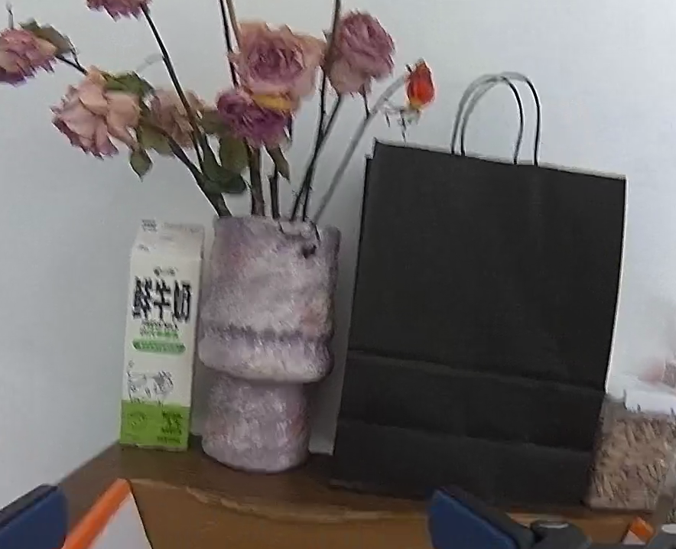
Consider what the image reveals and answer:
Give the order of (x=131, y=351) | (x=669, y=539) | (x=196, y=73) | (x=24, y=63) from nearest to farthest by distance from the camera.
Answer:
1. (x=669, y=539)
2. (x=24, y=63)
3. (x=131, y=351)
4. (x=196, y=73)

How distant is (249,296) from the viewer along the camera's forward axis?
51.1cm

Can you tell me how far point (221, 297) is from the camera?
0.524 metres

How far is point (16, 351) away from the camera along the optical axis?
65.5 centimetres

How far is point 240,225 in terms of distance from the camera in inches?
20.28

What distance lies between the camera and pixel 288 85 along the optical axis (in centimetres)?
43.3

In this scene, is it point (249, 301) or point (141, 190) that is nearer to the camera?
point (249, 301)

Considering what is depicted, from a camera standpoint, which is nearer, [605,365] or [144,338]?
[605,365]

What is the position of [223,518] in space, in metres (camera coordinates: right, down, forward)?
(-0.063, 0.137, 0.298)

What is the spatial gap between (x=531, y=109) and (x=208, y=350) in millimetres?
442

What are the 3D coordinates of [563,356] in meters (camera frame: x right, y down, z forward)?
(0.213, 0.070, 0.503)

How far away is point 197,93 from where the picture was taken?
63.3cm

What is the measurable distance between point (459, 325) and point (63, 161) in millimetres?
505

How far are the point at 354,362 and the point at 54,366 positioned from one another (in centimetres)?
39.6

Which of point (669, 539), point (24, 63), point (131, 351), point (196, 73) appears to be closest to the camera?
point (669, 539)

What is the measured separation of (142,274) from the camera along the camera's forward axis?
0.541 meters

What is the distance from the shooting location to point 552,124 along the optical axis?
0.611 m

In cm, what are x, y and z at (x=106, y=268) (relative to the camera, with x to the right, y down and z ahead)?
(-27.5, -1.1, 64.6)

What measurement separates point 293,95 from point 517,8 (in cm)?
35.3

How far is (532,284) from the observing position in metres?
0.512

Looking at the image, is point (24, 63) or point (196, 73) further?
point (196, 73)

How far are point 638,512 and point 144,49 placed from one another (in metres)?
0.767

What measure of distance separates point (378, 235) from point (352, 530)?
287mm
